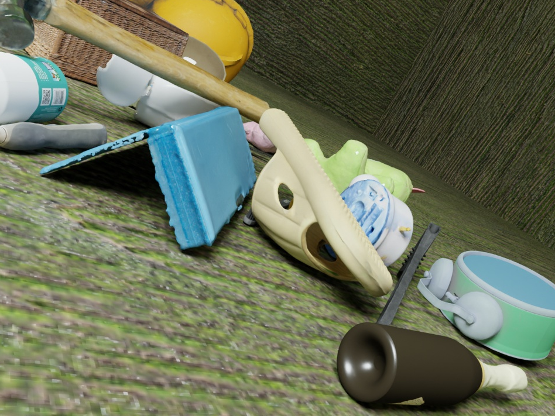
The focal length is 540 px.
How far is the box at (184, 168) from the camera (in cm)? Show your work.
Edge pixels: (40, 174), (239, 114)
True size ≈ 18.5 cm
Size in the image = sqrt((239 - 40)^2 + (174 - 114)^2) = 208 px
Distance = focal length * true size / size in the image = 540 * 18.5 / 208 = 48.0 cm
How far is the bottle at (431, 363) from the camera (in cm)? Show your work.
Edge pixels: (336, 363), (523, 371)
True size ≈ 12.8 cm
Size in the image = sqrt((523 - 336)^2 + (371 - 363)^2) = 187 px
Distance = focal length * true size / size in the image = 540 * 12.8 / 187 = 37.0 cm
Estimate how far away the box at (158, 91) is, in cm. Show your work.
Edge pixels: (98, 68), (193, 115)
True size ≈ 12.2 cm
Size in the image = sqrt((193 - 98)^2 + (115 - 68)^2) = 106 px
Distance = focal length * true size / size in the image = 540 * 12.2 / 106 = 62.2 cm
